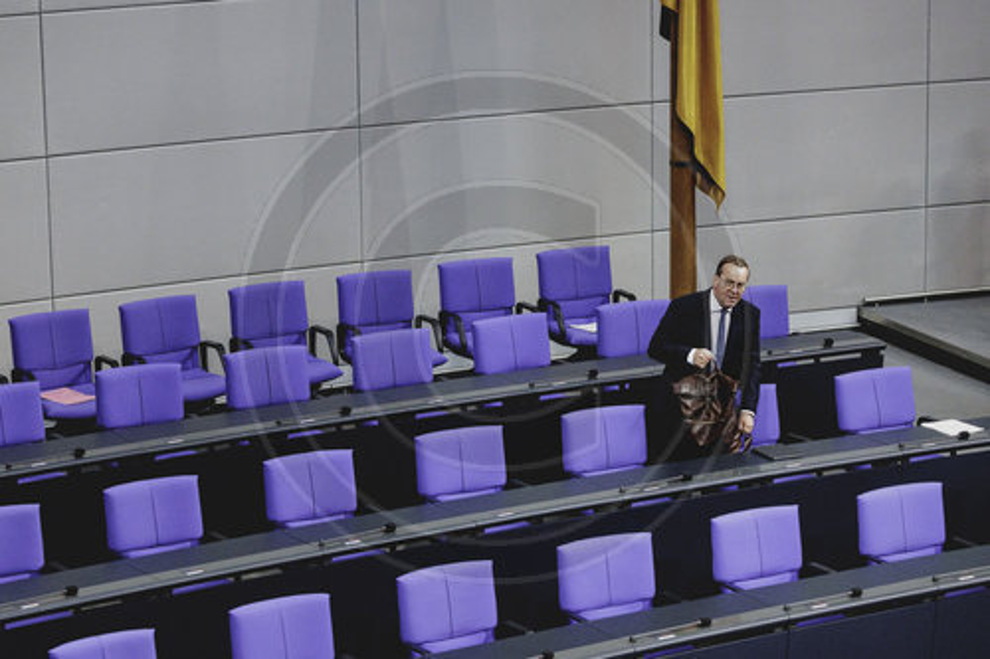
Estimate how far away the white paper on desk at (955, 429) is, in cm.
1539.5
